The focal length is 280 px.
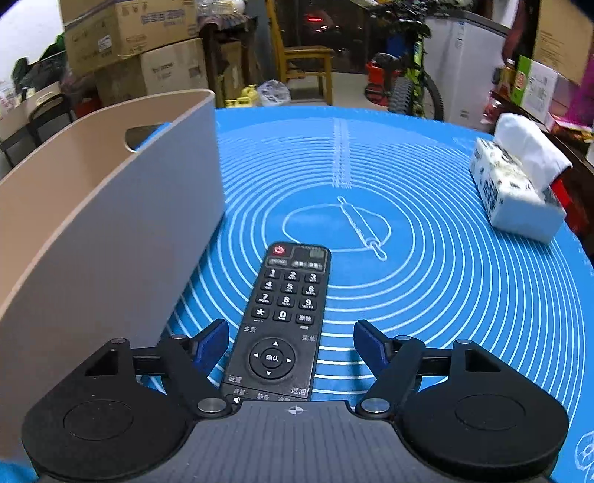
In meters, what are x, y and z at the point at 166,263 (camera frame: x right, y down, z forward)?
(-0.080, 0.002, 0.159)

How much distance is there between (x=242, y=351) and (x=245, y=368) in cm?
1.1

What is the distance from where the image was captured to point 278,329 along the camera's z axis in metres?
0.158

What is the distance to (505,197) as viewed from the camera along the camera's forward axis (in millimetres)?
205

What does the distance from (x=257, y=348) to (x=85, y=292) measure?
0.095 m

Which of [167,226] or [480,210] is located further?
[480,210]

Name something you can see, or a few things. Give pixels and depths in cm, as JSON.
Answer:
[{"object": "black remote", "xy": [286, 319], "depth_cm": 16.2}]

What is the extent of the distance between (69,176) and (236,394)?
0.288m

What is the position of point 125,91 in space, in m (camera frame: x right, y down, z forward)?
(-0.561, -0.561, 0.664)

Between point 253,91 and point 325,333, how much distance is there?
5.462ft

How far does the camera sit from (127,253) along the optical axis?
0.391 feet

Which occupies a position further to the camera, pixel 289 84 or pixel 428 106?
pixel 289 84

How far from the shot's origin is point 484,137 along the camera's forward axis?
1.335 ft

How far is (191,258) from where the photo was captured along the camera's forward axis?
0.632ft

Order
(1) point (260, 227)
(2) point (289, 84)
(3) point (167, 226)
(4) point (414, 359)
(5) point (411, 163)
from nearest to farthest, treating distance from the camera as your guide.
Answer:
(4) point (414, 359)
(3) point (167, 226)
(1) point (260, 227)
(5) point (411, 163)
(2) point (289, 84)

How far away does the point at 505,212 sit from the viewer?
21.4 centimetres

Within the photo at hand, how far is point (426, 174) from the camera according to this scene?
0.301 meters

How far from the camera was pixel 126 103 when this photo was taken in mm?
208
